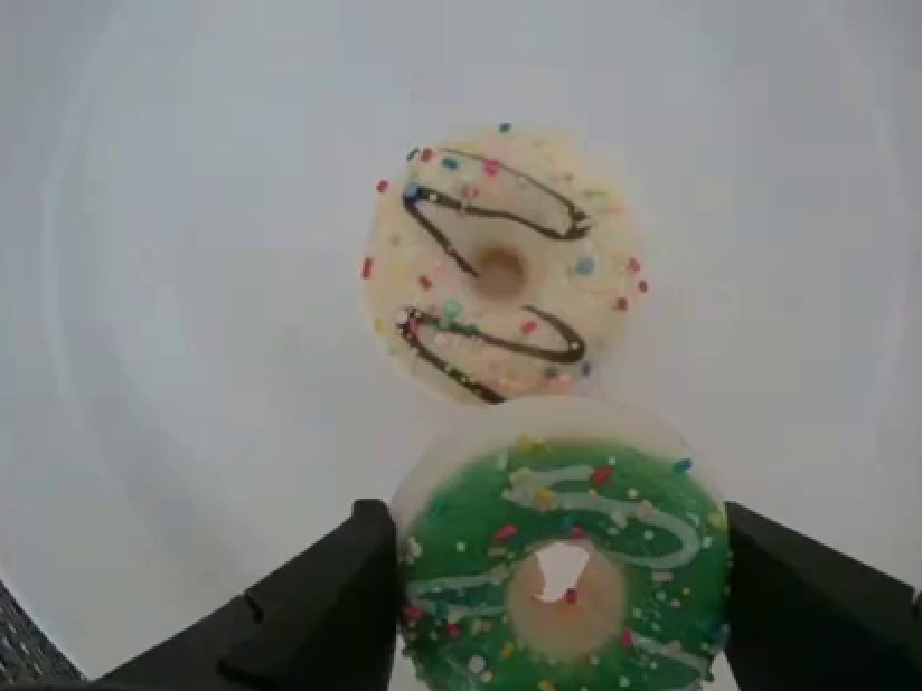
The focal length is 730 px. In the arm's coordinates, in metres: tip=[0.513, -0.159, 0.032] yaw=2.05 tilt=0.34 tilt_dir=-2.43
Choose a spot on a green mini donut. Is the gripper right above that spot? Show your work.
Green mini donut: at (567, 669)
Spot straight below the gripper: (558, 529)
Gap right in the image ≈ 0.001 m
Gap up in the image ≈ -0.015 m
Image right, in the arm's axes = (cos(yaw), sin(yaw)) = (cos(2.05), sin(2.05)) = (-0.461, 0.887)
Image up, in the arm's axes = (-sin(yaw), cos(yaw)) = (-0.887, -0.461)
Move = gap right × image right + gap up × image up = 0.001 × (-0.461, 0.887) + (-0.015) × (-0.887, -0.461) = (0.013, 0.008) m
Goal = tip + move = (0.513, -0.159) + (0.013, 0.008) = (0.526, -0.151) m
Distance to move = √(0.013² + 0.008²) = 0.015 m
Lined up (within 0.02 m)? 0.015 < 0.02, so yes
